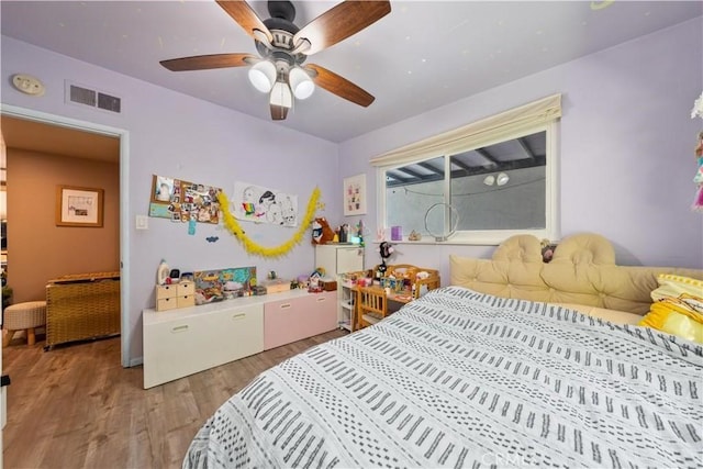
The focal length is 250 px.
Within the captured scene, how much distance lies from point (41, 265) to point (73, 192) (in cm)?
93

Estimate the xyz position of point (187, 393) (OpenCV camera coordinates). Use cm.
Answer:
(-118, 114, 177)

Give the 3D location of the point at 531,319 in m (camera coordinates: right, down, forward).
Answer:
(0.95, 0.45, 1.30)

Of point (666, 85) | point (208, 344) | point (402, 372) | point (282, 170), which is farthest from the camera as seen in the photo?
point (282, 170)

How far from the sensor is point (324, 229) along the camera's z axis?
10.5 feet

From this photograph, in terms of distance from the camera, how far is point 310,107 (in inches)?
96.2

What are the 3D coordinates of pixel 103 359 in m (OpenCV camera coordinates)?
(-2.24, 1.13, 2.23)

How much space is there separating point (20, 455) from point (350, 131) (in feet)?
11.2

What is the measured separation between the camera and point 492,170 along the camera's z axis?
2176 millimetres

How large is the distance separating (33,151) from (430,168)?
4.62 meters

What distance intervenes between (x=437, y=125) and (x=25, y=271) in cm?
488

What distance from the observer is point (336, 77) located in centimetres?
149

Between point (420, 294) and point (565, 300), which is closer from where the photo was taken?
point (565, 300)

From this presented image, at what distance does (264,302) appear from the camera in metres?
2.38

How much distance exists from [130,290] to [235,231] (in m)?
0.97

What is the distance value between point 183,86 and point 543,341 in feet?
10.1

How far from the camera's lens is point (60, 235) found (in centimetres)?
307

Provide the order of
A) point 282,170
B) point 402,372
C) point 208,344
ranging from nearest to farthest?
1. point 402,372
2. point 208,344
3. point 282,170

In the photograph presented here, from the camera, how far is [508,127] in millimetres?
1938

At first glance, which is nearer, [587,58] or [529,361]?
[529,361]

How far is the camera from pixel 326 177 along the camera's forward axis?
132 inches

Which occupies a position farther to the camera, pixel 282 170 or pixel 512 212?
pixel 282 170

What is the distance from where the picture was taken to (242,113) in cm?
261
